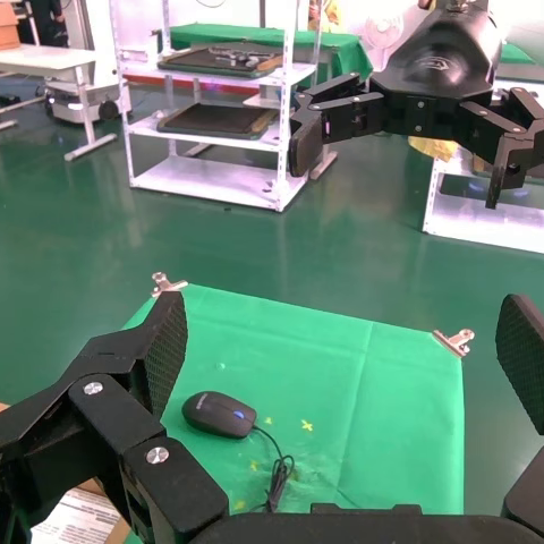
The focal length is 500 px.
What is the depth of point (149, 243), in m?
2.25
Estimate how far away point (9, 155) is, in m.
3.00
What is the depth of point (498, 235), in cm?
241.7
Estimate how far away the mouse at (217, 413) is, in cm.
69.7
